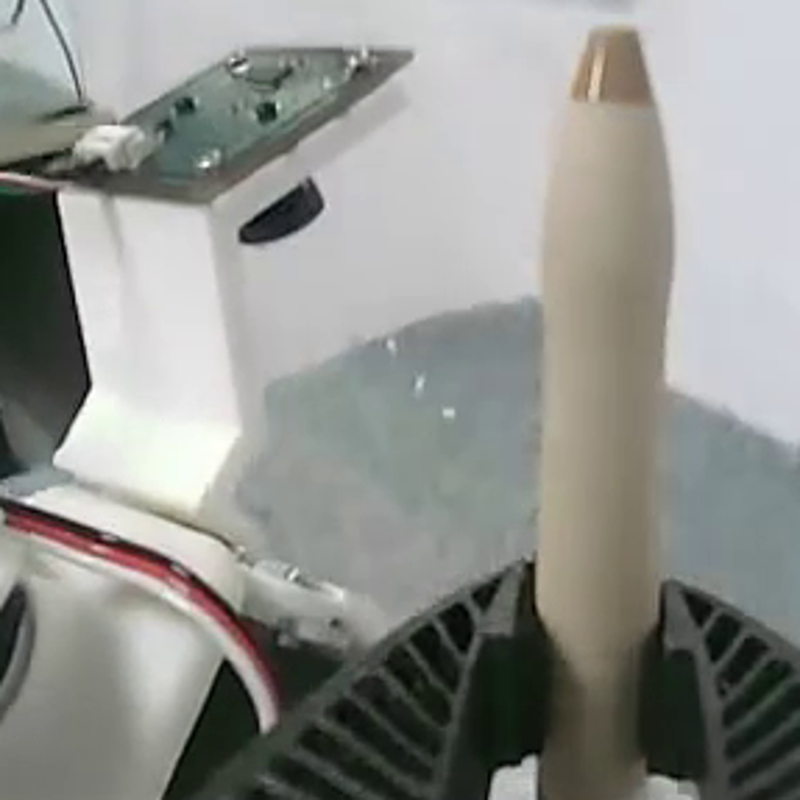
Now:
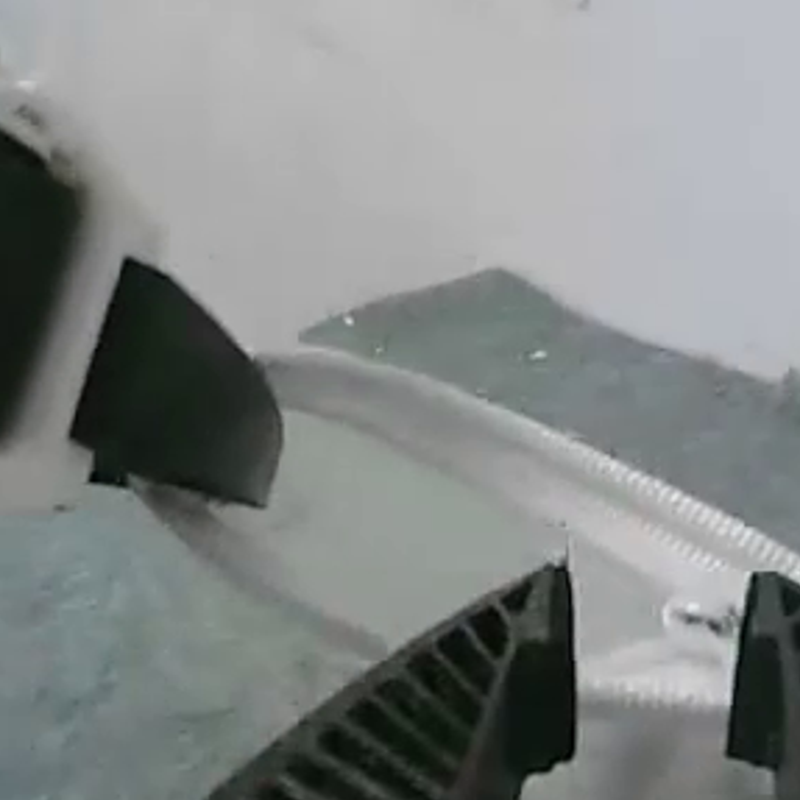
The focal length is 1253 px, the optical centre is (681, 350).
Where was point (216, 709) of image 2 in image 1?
hidden
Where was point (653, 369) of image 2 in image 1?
[676, 421]
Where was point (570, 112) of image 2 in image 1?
hidden
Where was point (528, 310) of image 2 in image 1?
hidden
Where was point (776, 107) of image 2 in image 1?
out of view
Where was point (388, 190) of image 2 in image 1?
[435, 205]
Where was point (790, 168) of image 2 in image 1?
out of view
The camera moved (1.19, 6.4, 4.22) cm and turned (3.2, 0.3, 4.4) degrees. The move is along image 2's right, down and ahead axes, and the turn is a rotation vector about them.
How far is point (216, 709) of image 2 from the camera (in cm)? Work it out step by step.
Same point in image 1: hidden, so can't triangulate
Depth ~ 39.0 cm
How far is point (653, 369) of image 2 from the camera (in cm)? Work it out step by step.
Same point in image 1: (676, 421)
Lens distortion: small
Corrected for the turn = (676, 421) rotated by (-3.2, -0.3, -4.4) degrees = (678, 492)
Shift in y = 492 - 369 = 123 px
Pixels from centre = 492 - 350 = 142 px
Depth = (focal length * move down - pixels from centre * move ahead) / shift = (1253 * 6.4 - 142 * 4.22) / 123 = (8019.2 - 599.24) / 123 = 7419.96 / 123 = 60.3 cm
